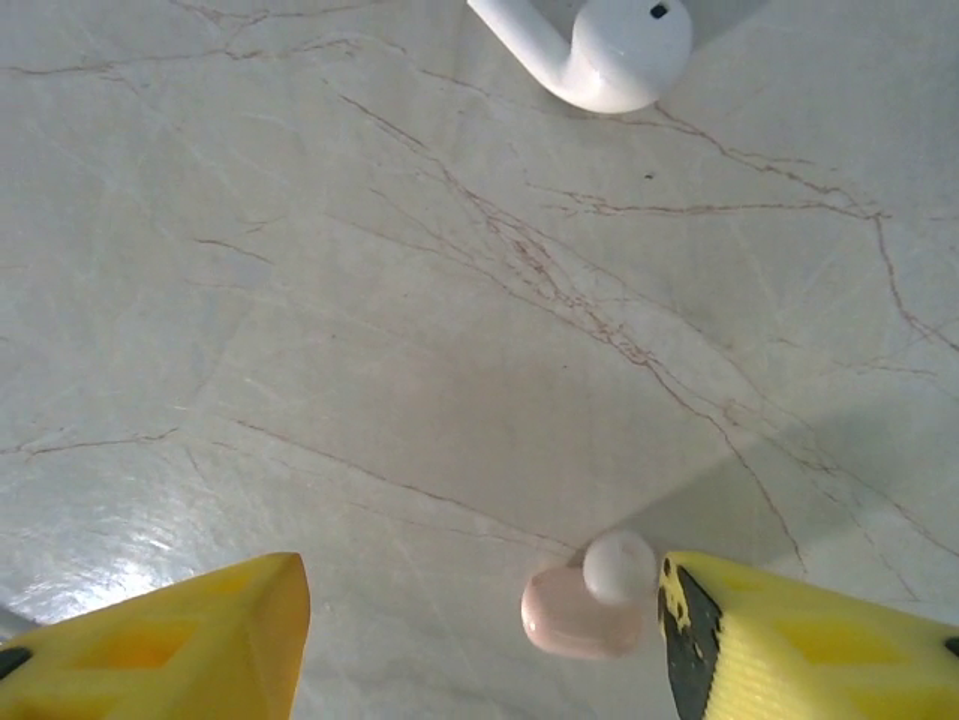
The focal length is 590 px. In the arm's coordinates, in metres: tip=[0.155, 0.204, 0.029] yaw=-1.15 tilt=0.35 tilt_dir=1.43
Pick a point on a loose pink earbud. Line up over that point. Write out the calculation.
Loose pink earbud: at (582, 608)
Going straight down, the gripper lands at: (515, 514)
Offset right in the image ≈ 0.014 m
Offset up in the image ≈ -0.015 m
Image right, in the arm's axes = (cos(yaw), sin(yaw)) = (cos(-1.15), sin(-1.15)) = (0.408, -0.913)
Image up, in the arm's axes = (-sin(yaw), cos(yaw)) = (0.913, 0.408)
Move = offset right × image right + offset up × image up = 0.014 × (0.408, -0.913) + (-0.015) × (0.913, 0.408) = (-0.008, -0.019) m
Goal = tip + move = (0.155, 0.204) + (-0.008, -0.019) = (0.147, 0.185) m
Distance to move = √((-0.008)² + (-0.019)²) = 0.021 m
Lined up before moving (within 0.02 m)? 0.021 ≥ 0.02, so no
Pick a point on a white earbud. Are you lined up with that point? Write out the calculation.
White earbud: at (600, 45)
Going straight down, the gripper lands at: (515, 514)
Offset right in the image ≈ 0.015 m
Offset up in the image ≈ 0.078 m
Image right, in the arm's axes = (cos(yaw), sin(yaw)) = (cos(-1.15), sin(-1.15)) = (0.408, -0.913)
Image up, in the arm's axes = (-sin(yaw), cos(yaw)) = (0.913, 0.408)
Move = offset right × image right + offset up × image up = 0.015 × (0.408, -0.913) + 0.078 × (0.913, 0.408) = (0.077, 0.018) m
Goal = tip + move = (0.155, 0.204) + (0.077, 0.018) = (0.232, 0.222) m
Distance to move = √(0.077² + 0.018²) = 0.079 m
Lined up (within 0.02 m)? 0.079 ≥ 0.02, so no
